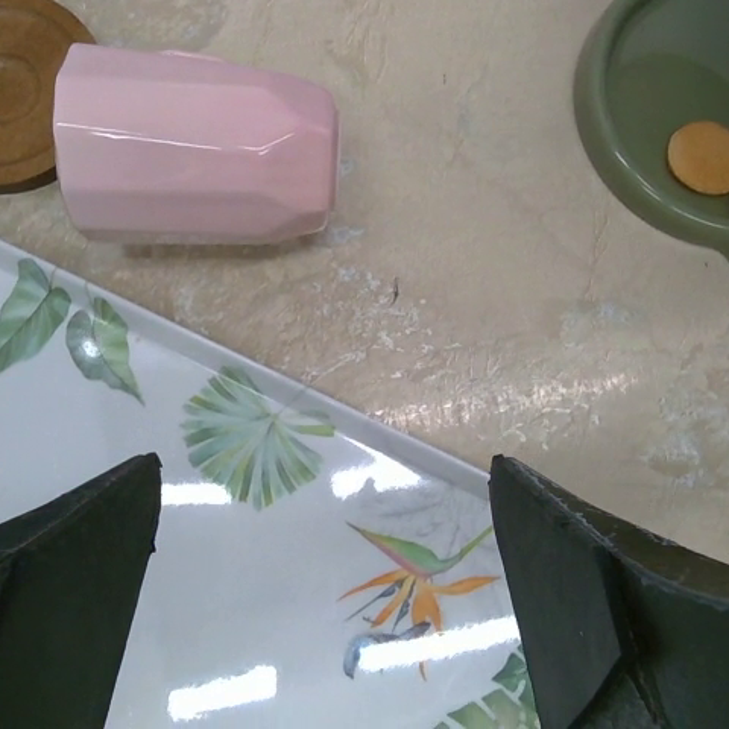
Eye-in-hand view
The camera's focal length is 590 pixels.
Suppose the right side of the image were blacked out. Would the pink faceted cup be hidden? No
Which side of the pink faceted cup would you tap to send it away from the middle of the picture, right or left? Right
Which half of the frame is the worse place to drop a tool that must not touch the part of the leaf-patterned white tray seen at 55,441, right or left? Left
